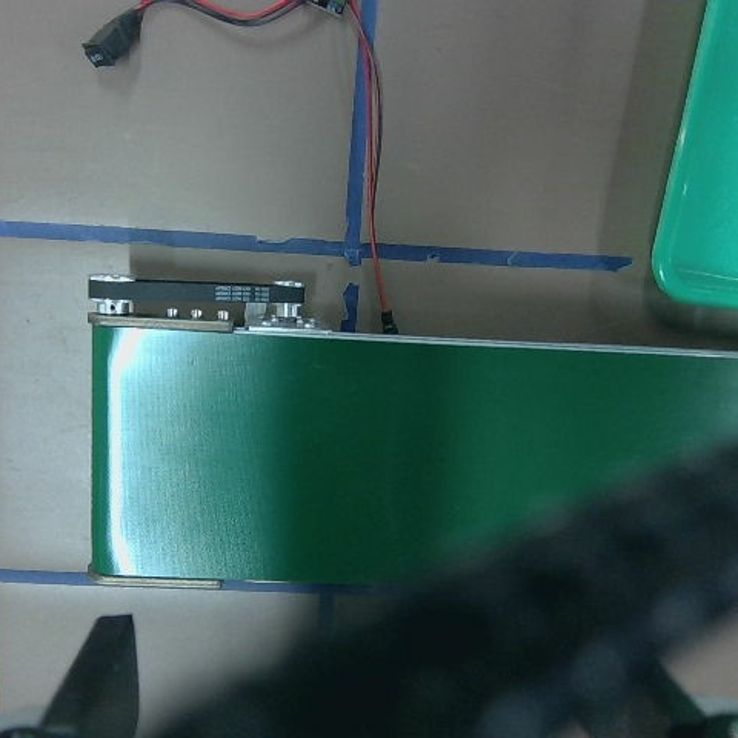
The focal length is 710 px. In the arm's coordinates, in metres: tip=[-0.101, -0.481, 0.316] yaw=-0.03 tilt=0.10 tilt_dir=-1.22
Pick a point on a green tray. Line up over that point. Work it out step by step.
Green tray: at (715, 249)
Where the gripper would land: (297, 387)
Offset right in the image ~ 0.282 m
Offset up in the image ~ 0.073 m
Image right, in the arm's axes = (cos(yaw), sin(yaw)) = (cos(-0.03), sin(-0.03)) = (1.000, -0.030)
Image up, in the arm's axes = (-sin(yaw), cos(yaw)) = (0.030, 1.000)
Move = offset right * image right + offset up * image up = 0.282 * (1.000, -0.030) + 0.073 * (0.030, 1.000) = (0.284, 0.065) m
Goal = tip + move = (-0.101, -0.481) + (0.284, 0.065) = (0.183, -0.416) m
Distance to move = sqrt(0.284**2 + 0.065**2) = 0.291 m
Lined up before the move (within 0.02 m)? 0.291 >= 0.02, so no
